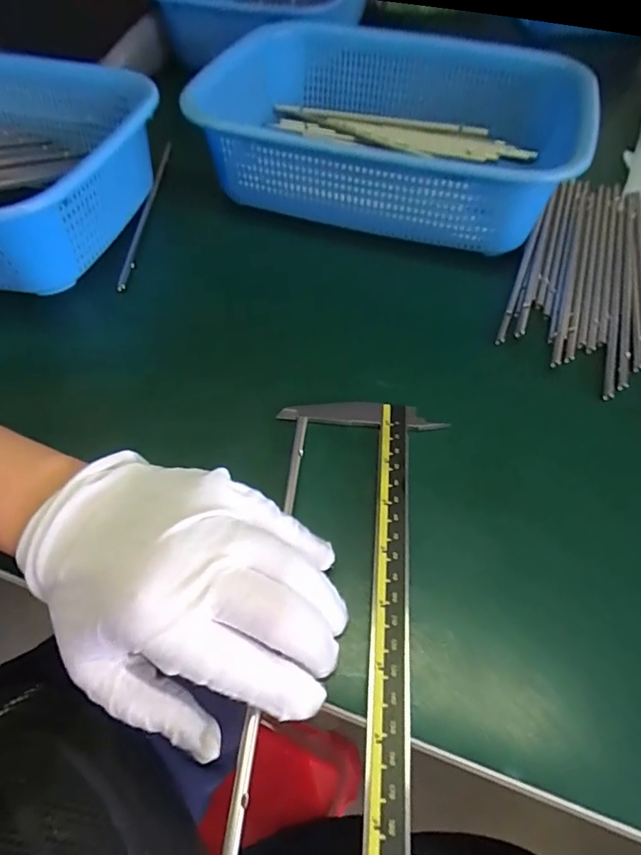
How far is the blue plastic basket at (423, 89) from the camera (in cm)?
39.0
